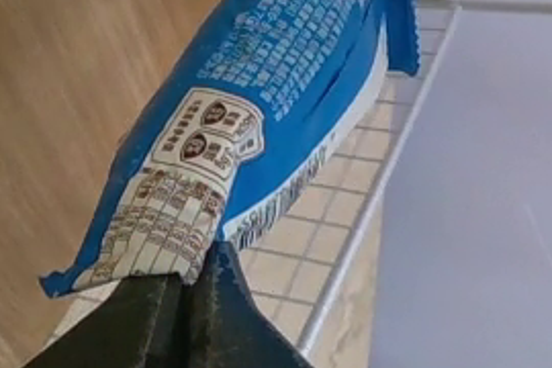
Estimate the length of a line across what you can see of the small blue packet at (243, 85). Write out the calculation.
Real size ≈ 3.4 cm
Endpoints: (188, 44), (333, 151)
Size in the image = √((333 − 188)² + (151 − 44)²) = 180 px
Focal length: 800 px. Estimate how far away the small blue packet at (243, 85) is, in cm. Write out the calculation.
Distance = focal length × real size / size in the image = 800 × 3.4 / 180 = 15.1 cm
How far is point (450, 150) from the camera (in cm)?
52.0
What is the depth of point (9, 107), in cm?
19.0
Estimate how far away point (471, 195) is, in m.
0.517
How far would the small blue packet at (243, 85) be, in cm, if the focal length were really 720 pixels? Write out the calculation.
Distance = focal length × real size / size in the image = 720 × 3.4 / 180 = 13.6 cm
